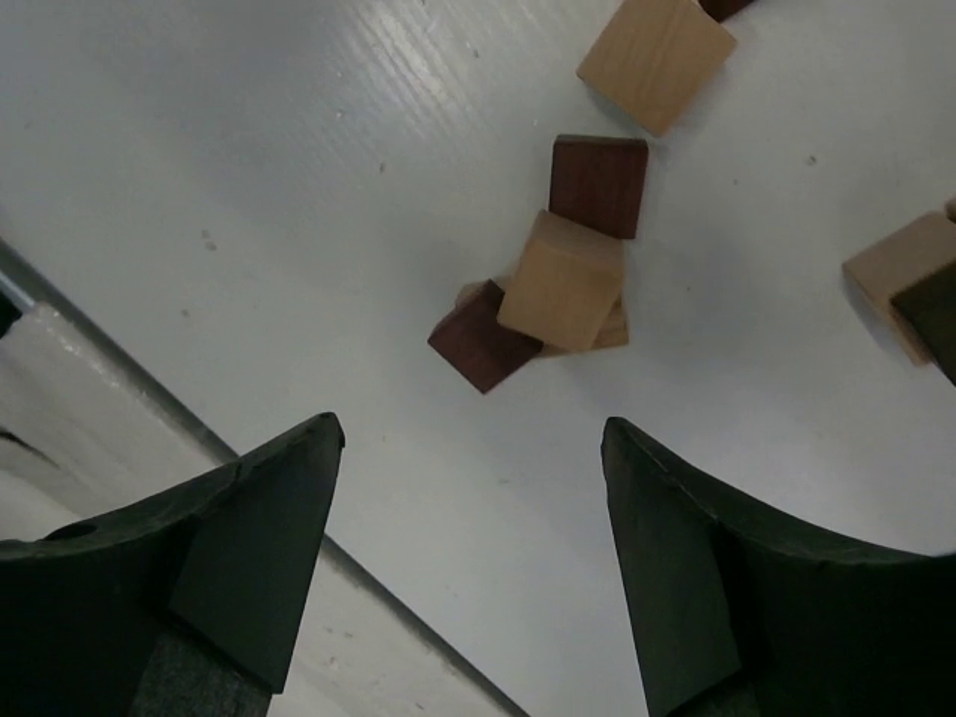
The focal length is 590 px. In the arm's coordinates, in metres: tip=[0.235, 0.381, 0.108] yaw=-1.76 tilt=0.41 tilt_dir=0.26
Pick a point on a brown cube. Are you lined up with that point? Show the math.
Brown cube: pixel (598, 182)
Spot straight below the gripper: (509, 325)
Offset right in the image ≈ 0.026 m
Offset up in the image ≈ 0.047 m
Image right, in the arm's axes = (cos(yaw), sin(yaw)) = (cos(-1.76), sin(-1.76)) = (-0.188, -0.982)
Image up, in the arm's axes = (-sin(yaw), cos(yaw)) = (0.982, -0.188)
Move = offset right * image right + offset up * image up = 0.026 * (-0.188, -0.982) + 0.047 * (0.982, -0.188) = (0.041, -0.034) m
Goal = tip + move = (0.235, 0.381) + (0.041, -0.034) = (0.276, 0.347) m
Length of the move = sqrt(0.041^2 + (-0.034)^2) = 0.053 m
Lined up (within 0.02 m)? 0.053 >= 0.02, so no
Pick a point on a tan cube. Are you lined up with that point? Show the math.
Tan cube: pixel (560, 278)
Spot straight below the gripper: (509, 325)
Offset right in the image ≈ 0.018 m
Offset up in the image ≈ 0.025 m
Image right, in the arm's axes = (cos(yaw), sin(yaw)) = (cos(-1.76), sin(-1.76)) = (-0.188, -0.982)
Image up, in the arm's axes = (-sin(yaw), cos(yaw)) = (0.982, -0.188)
Move = offset right * image right + offset up * image up = 0.018 * (-0.188, -0.982) + 0.025 * (0.982, -0.188) = (0.021, -0.022) m
Goal = tip + move = (0.235, 0.381) + (0.021, -0.022) = (0.256, 0.359) m
Length of the move = sqrt(0.021^2 + (-0.022)^2) = 0.030 m
Lined up (within 0.02 m)? 0.030 >= 0.02, so no
